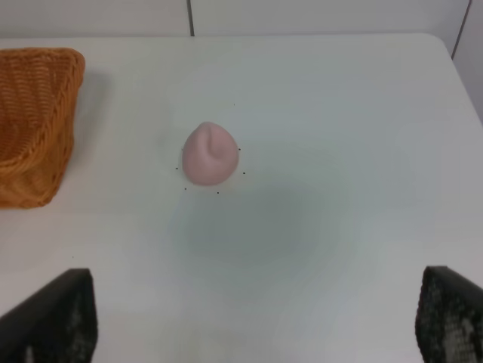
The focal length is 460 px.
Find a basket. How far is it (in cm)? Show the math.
Pixel: (41, 79)
Opposite edges: (42, 48), (42, 205)
Size in pixels = 205 - 48 = 157 px
Physical size ≈ 17.8 cm
Depth = focal length × physical size / size in pixels = 460 × 17.8 / 157 = 52.2 cm
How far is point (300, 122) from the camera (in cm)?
56.4
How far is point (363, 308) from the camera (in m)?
0.41
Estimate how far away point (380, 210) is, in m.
0.48
